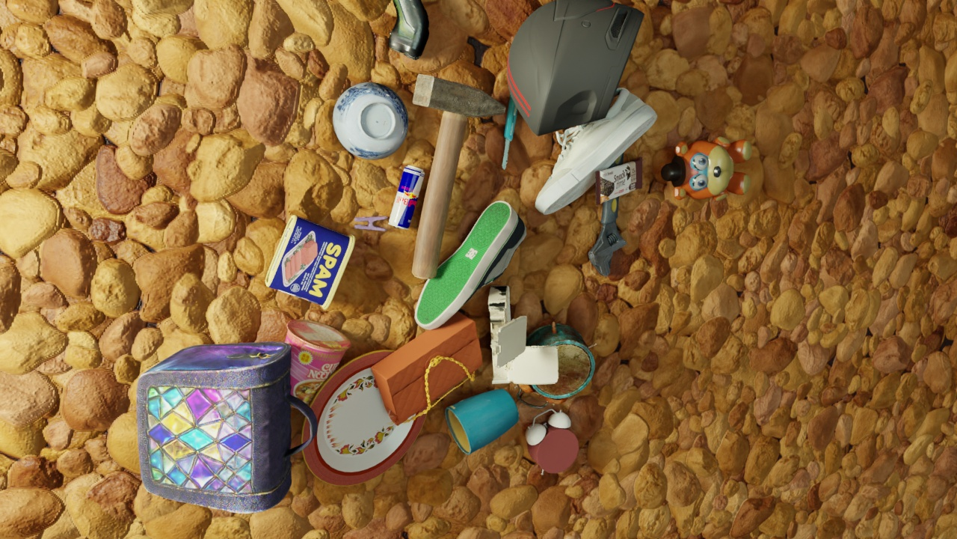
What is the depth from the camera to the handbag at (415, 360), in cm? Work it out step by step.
Opposite edges: (382, 398), (478, 337)
True size across the line of sight ≈ 18.0 cm
Size in the image = √((478 - 382)² + (398 - 337)²) = 114 px
Focal length ≈ 690 px
Distance = focal length · true size / size in the image = 690 · 18.0 / 114 = 108.9 cm
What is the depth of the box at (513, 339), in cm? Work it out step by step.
Opposite edges: (507, 286), (507, 383)
True size across the line of sight ≈ 15.1 cm
Size in the image = 383 - 286 = 97 px
Distance = focal length · true size / size in the image = 690 · 15.1 / 97 = 107.4 cm
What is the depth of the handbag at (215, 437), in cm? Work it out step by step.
Opposite edges: (136, 424), (316, 424)
True size across the line of sight ≈ 24.6 cm
Size in the image = 316 - 136 = 180 px
Distance = focal length · true size / size in the image = 690 · 24.6 / 180 = 94.3 cm
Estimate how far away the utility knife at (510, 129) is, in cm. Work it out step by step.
Opposite edges: (513, 100), (504, 169)
True size across the line of sight ≈ 11.1 cm
Size in the image = √((513 - 504)² + (169 - 100)²) = 70 px
Distance = focal length · true size / size in the image = 690 · 11.1 / 70 = 109.4 cm
